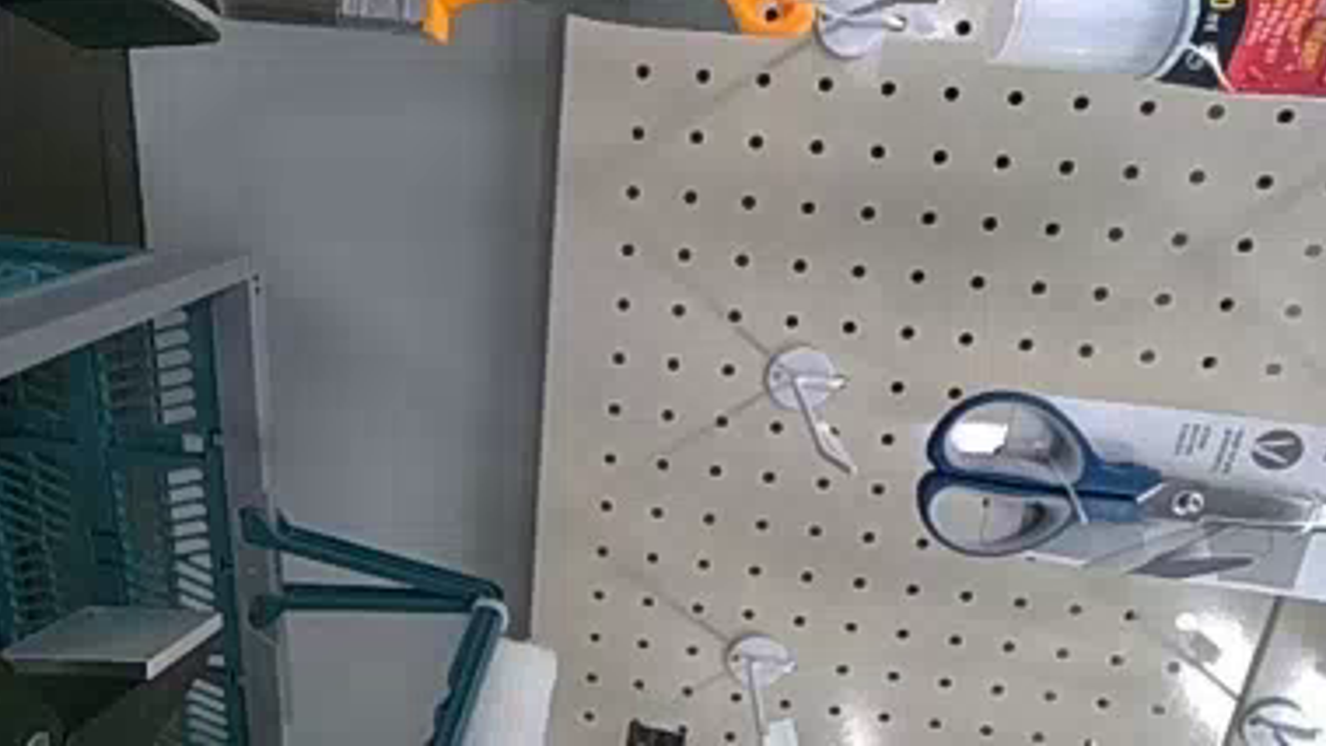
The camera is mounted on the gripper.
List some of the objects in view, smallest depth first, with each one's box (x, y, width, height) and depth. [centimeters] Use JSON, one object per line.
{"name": "white pegboard hook", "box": [766, 347, 91, 126], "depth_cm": 39.2}
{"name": "white pegboard hook", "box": [724, 634, 74, 112], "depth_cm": 43.8}

